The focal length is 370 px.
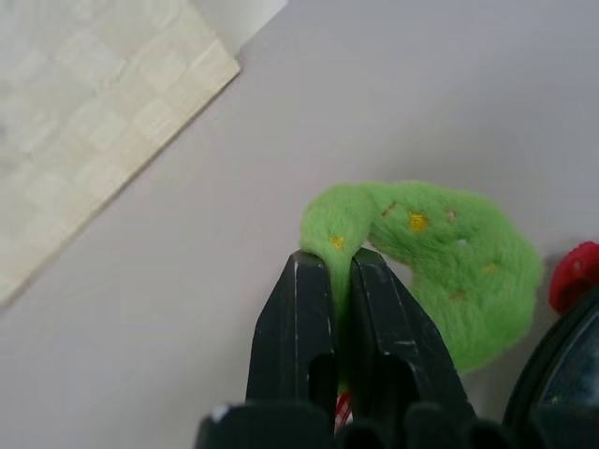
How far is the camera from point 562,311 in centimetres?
11.8

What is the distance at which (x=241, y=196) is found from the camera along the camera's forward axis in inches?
10.02

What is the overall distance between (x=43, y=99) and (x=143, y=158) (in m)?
0.088

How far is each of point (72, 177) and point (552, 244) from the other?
34.8 cm

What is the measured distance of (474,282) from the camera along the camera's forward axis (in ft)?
0.326

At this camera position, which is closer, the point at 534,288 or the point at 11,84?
the point at 534,288

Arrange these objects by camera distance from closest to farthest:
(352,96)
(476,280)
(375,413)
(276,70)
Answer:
(375,413) → (476,280) → (352,96) → (276,70)

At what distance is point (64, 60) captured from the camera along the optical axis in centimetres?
27.4

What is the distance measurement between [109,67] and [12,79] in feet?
0.215

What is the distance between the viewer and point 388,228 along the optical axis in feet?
0.340

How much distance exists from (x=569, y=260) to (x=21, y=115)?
353 millimetres

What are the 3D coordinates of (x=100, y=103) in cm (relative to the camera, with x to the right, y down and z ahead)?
(-16.4, -10.2, 30.1)

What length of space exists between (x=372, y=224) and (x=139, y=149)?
0.293m

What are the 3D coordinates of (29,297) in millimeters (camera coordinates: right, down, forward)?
(-252, 67, 340)

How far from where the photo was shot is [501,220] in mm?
103

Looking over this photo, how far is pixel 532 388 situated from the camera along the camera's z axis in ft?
0.341

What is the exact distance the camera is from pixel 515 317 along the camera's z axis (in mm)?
96

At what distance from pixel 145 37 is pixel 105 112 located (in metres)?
0.070

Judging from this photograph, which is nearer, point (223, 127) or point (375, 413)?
point (375, 413)

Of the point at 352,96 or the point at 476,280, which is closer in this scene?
the point at 476,280

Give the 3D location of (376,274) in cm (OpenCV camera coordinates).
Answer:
(1.6, 1.0, 7.8)

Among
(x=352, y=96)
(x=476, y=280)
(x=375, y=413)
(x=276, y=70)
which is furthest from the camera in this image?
(x=276, y=70)

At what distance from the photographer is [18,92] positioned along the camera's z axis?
269mm
